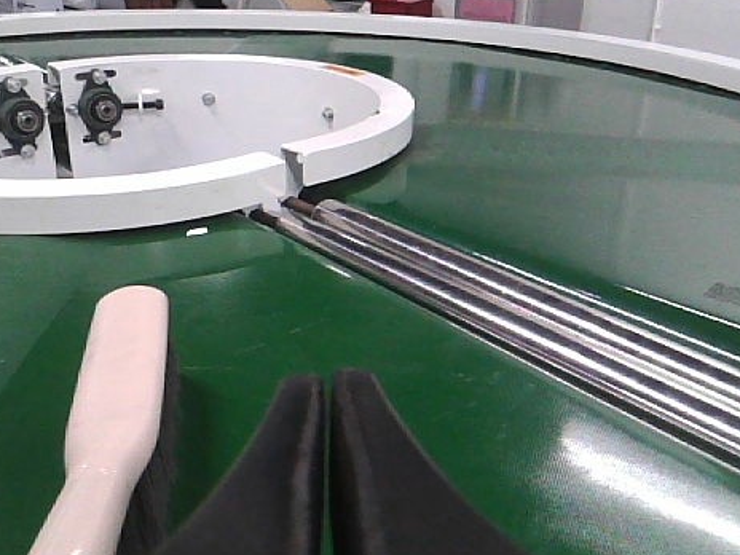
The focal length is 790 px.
### Work out how far the broom at column 115, row 420 is from the camera's viewpoint. Report lengths in inches. Just the number.
12.3

### Check the photo: how much farther is the spot at pixel column 367, row 362 than the spot at pixel column 461, row 444 (inches)? Just the number.
2.6

### Camera distance of the spot at pixel column 58, row 114 (inches)? Just the number.
41.3

### How far is the broom at column 115, row 420 away from the spot at pixel column 367, row 362 (inches)? Just the number.
7.2

### What depth would a depth sensor at the camera report for the spot at pixel column 476, row 432 (inches)? Just the number.
16.1

